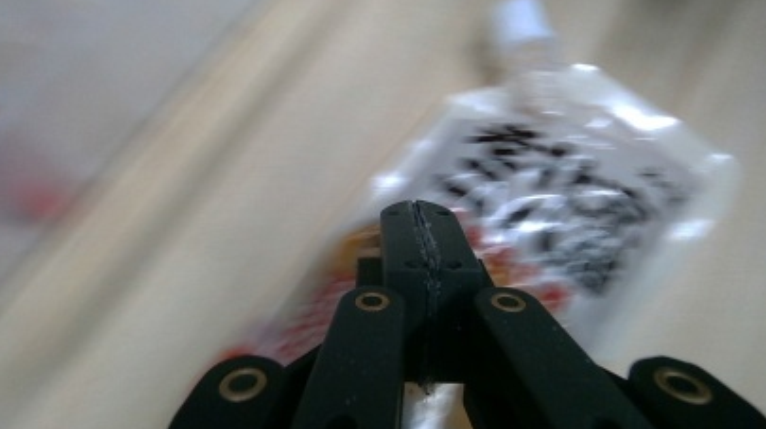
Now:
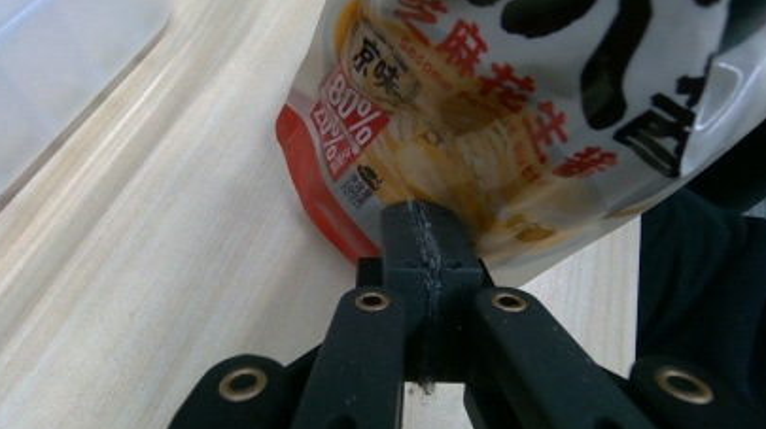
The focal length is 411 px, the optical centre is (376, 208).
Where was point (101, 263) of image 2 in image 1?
[245, 193]
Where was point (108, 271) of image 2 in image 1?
[252, 202]
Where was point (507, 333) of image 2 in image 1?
on the gripper
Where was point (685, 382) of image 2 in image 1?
on the gripper
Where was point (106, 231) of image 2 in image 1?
[250, 162]
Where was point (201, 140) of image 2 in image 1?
[343, 75]
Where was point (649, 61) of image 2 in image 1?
moved
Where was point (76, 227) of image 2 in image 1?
[223, 155]
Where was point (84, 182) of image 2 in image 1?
[230, 109]
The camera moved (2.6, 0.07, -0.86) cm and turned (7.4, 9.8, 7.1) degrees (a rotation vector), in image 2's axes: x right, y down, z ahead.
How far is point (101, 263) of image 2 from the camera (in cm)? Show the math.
Same point in image 1: (245, 193)
Lens distortion: small
Without the rotation = (245, 193) rotated by (-7.4, -9.8, -7.1) degrees = (164, 269)
Disparity in x = 164 - 101 = 63 px
Pixels from centre = 164 - 376 = -212 px
Depth = (focal length · move right - pixels from centre · move ahead) / disparity = (411 · 2.6 - (-212) · (-0.86)) / 63 = (1068.6 - 182.32) / 63 = 886.28 / 63 = 14.1 cm
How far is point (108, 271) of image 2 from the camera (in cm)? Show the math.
Same point in image 1: (252, 202)
Lens distortion: small
Without the rotation = (252, 202) rotated by (-7.4, -9.8, -7.1) degrees = (172, 278)
Disparity in x = 172 - 108 = 64 px
Pixels from centre = 172 - 376 = -204 px
Depth = (focal length · move right - pixels from centre · move ahead) / disparity = (411 · 2.6 - (-204) · (-0.86)) / 64 = (1068.6 - 175.44) / 64 = 893.16 / 64 = 14.0 cm
